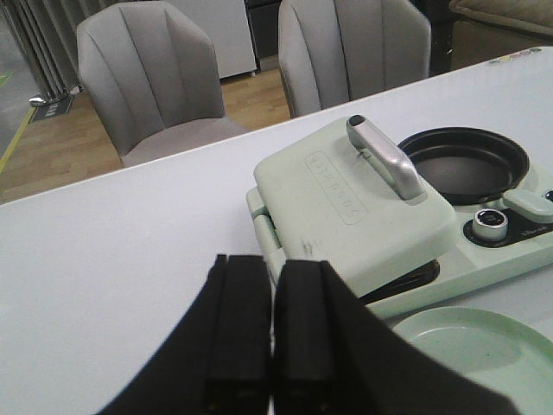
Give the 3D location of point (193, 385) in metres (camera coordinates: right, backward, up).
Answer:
(-0.013, -0.066, -0.030)

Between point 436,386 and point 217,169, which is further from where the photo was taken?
point 217,169

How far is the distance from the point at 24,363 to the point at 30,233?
0.285 meters

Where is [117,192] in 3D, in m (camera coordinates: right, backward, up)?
(-0.295, -0.784, -0.007)

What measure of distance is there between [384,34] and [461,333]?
43.64 inches

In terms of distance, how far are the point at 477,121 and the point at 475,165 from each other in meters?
0.247

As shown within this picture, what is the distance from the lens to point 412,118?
2.732 feet

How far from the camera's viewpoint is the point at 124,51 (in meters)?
1.556

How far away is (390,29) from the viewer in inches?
51.85

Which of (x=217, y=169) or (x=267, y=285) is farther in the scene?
(x=217, y=169)

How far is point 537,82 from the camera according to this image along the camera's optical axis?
869 mm

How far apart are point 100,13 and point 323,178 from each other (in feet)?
4.531

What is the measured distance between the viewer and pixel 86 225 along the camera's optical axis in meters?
0.713

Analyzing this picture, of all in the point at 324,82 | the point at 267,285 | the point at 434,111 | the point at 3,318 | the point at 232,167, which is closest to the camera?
the point at 267,285

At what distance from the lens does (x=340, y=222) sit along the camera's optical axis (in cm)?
44.0

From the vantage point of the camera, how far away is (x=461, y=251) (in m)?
0.452

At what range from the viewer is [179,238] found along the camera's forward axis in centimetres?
64.6

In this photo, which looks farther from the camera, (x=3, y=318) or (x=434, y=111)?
(x=434, y=111)

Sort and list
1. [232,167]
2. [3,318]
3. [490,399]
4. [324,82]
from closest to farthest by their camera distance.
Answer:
1. [490,399]
2. [3,318]
3. [232,167]
4. [324,82]

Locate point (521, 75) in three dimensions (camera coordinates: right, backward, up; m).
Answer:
(0.518, -0.906, 0.239)

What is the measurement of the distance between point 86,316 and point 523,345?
49.7 centimetres

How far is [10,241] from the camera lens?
711 mm

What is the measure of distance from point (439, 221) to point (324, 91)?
1052mm
